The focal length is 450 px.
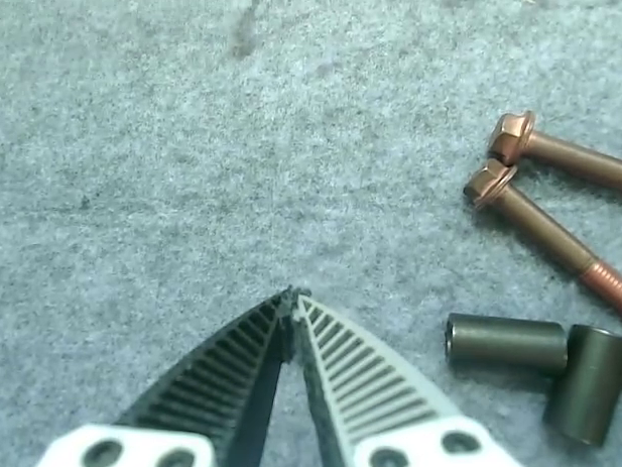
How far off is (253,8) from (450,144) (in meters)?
0.10

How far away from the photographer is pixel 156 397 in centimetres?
8.9

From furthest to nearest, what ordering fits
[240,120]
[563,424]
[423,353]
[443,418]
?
1. [240,120]
2. [423,353]
3. [563,424]
4. [443,418]

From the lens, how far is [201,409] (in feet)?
0.29

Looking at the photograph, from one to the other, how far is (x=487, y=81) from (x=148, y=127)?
13.9 centimetres

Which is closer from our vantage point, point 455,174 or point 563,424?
point 563,424

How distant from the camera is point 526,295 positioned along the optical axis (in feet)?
0.52

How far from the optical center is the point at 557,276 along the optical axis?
0.16 meters

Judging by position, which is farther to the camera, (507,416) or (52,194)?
(52,194)

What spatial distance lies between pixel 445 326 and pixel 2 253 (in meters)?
0.18

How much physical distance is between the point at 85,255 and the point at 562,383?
0.591ft

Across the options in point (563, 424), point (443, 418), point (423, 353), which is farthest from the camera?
point (423, 353)

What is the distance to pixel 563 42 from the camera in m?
0.17

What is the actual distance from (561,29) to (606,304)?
0.10 m

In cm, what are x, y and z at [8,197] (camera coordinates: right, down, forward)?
(-13.1, -1.6, 19.8)

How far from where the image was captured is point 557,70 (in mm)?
173

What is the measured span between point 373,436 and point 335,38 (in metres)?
0.16

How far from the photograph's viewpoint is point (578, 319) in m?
0.15

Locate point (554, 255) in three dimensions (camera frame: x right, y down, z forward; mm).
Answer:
(83, 8, 155)

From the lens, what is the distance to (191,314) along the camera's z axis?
6.87 inches

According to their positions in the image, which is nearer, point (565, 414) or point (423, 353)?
point (565, 414)

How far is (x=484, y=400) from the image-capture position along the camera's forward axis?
6.02 inches

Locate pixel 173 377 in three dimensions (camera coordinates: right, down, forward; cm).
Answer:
(-2.9, 3.0, 9.5)
